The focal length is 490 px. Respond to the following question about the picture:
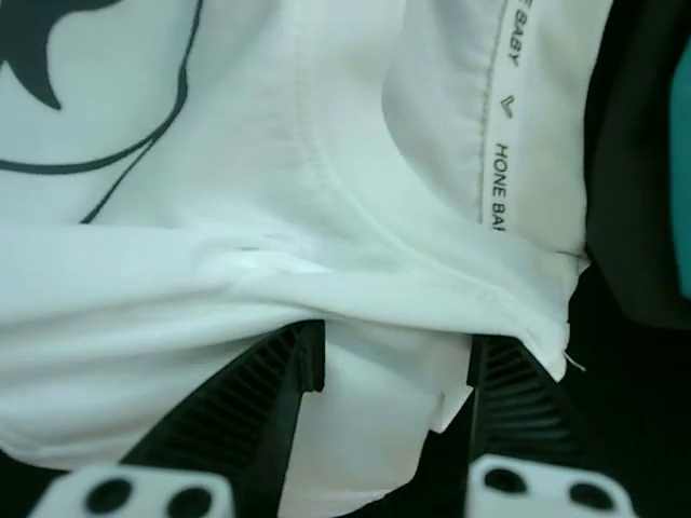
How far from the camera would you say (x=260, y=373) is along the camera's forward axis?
0.12 m

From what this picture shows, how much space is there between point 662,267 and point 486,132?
0.06 m

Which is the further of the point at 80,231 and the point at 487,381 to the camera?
the point at 80,231

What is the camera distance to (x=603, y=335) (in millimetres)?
141

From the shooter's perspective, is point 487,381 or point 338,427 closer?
point 487,381

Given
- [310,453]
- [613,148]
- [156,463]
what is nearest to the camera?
[156,463]

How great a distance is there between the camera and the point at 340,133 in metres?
0.14

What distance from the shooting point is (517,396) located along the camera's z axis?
0.11 meters

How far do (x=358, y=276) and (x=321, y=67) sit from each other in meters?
0.06

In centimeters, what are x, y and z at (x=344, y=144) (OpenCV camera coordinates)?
(0.1, -3.1, 13.8)

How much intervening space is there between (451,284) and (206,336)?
0.07m

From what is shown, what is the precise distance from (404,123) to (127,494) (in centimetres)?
11.1

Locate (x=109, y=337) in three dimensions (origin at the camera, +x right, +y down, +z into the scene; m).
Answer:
(-0.064, 0.024, 0.137)

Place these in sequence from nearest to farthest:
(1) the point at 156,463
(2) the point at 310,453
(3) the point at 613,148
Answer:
(1) the point at 156,463, (3) the point at 613,148, (2) the point at 310,453

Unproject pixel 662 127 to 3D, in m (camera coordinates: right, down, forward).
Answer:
(0.076, -0.030, 0.117)

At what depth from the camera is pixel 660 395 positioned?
0.14 m

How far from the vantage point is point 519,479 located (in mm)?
86

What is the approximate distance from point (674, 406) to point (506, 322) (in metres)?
0.06

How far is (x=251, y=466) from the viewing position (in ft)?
0.31

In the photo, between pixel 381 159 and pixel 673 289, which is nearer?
pixel 673 289

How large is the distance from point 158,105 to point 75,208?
0.04m

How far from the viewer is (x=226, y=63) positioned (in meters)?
0.13

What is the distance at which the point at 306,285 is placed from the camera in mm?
136
